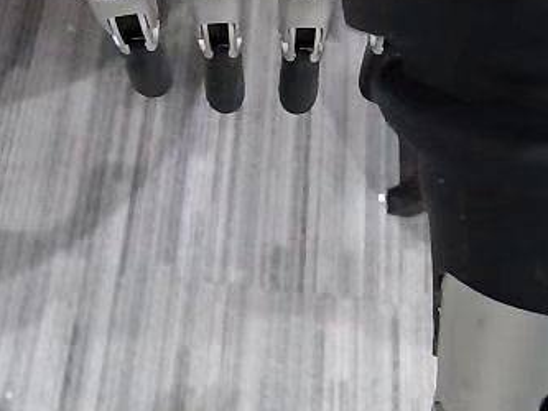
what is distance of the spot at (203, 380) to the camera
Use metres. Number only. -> 0.602
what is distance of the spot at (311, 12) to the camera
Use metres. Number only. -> 0.158
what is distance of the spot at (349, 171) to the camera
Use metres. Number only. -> 0.706
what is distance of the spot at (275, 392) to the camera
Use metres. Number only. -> 0.613
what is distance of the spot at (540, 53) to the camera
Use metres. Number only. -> 0.055
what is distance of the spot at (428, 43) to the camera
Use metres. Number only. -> 0.064
